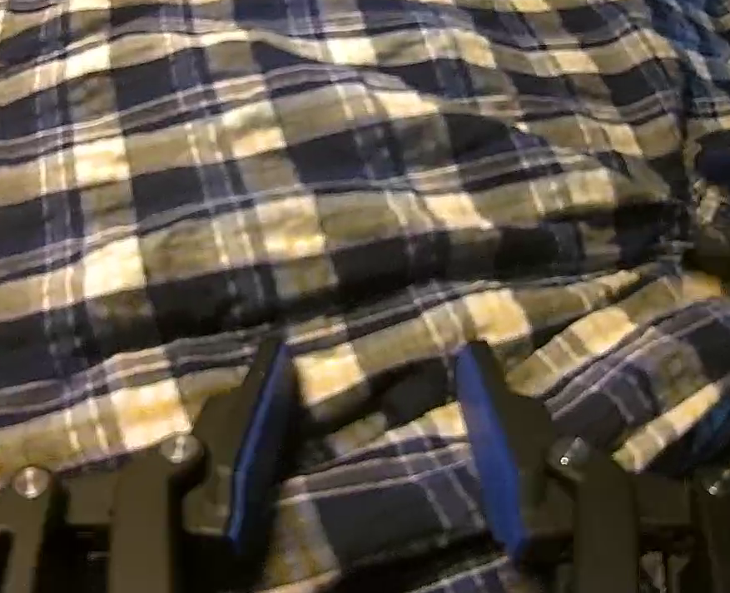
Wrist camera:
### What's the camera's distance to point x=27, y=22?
146 millimeters

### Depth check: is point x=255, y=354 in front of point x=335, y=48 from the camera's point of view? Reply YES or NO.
YES

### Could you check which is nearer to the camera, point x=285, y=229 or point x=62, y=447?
Point x=62, y=447

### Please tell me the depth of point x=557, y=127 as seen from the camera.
167 millimeters

